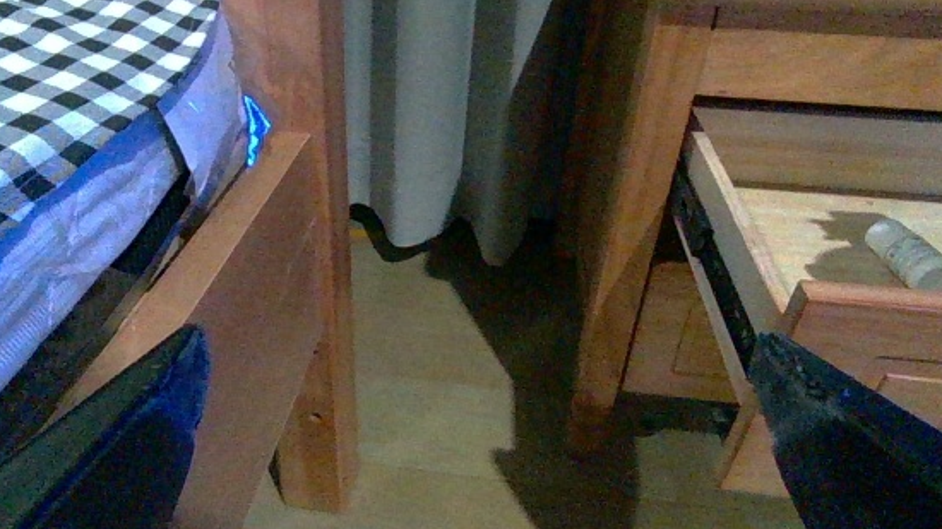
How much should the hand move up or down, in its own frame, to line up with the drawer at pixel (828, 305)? down by 97 mm
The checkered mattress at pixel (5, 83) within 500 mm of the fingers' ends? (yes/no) yes
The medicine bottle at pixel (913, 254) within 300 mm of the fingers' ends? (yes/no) no
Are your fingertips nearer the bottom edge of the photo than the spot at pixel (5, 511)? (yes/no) no
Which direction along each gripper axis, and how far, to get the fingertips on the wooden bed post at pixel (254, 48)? left by 101 mm / down by 45 mm / forward by 308 mm
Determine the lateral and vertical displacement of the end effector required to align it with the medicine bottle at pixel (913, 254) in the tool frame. right by 268 mm / down by 139 mm
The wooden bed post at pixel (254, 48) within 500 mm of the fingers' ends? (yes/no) yes
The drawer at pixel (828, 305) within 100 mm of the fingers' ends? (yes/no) no
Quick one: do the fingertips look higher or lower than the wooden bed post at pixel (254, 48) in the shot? lower
